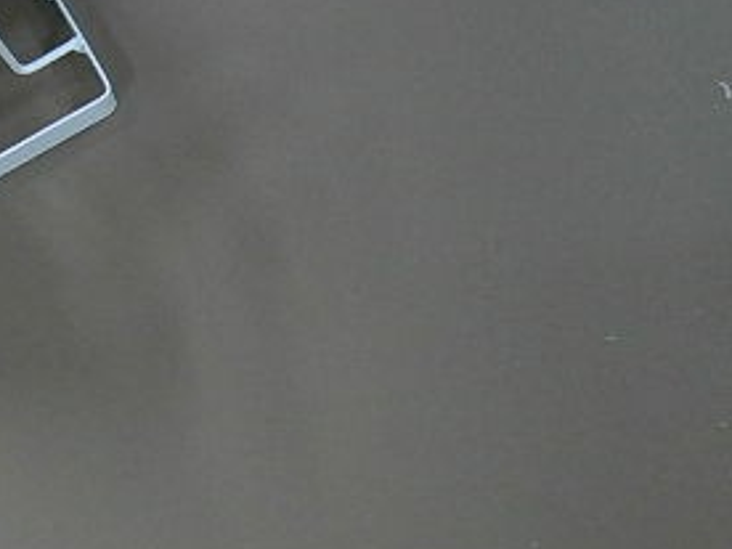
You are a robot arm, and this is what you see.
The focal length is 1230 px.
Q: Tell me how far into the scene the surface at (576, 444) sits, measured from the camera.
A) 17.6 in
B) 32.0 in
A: A
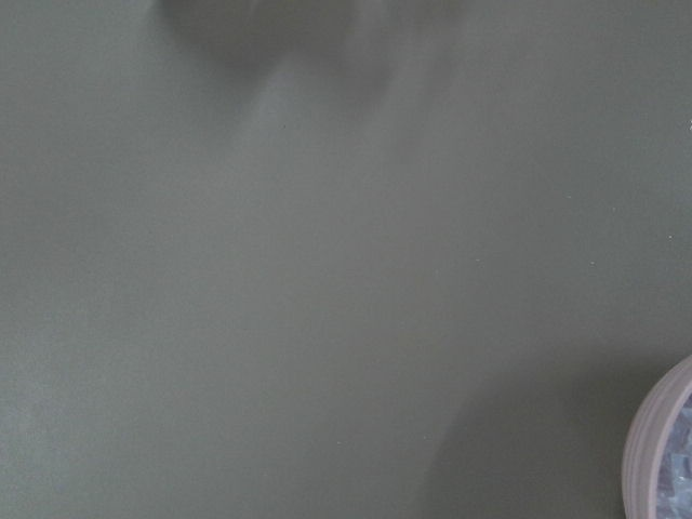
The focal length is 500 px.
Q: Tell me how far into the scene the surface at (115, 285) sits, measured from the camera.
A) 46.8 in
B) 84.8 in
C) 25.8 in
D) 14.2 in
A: D
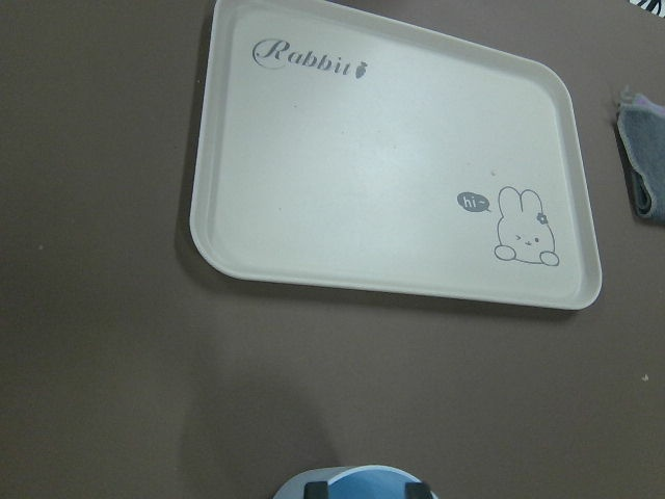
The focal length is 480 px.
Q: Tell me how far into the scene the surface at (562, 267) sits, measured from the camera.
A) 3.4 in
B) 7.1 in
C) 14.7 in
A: C
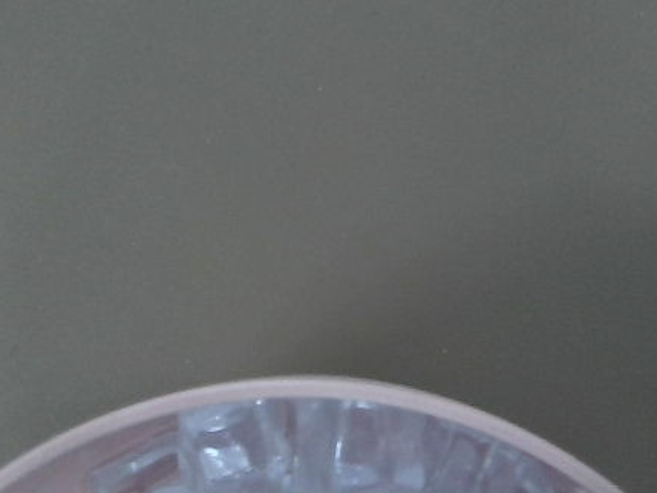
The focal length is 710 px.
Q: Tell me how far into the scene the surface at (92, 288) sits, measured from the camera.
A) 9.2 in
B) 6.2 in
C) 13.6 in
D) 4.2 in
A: A
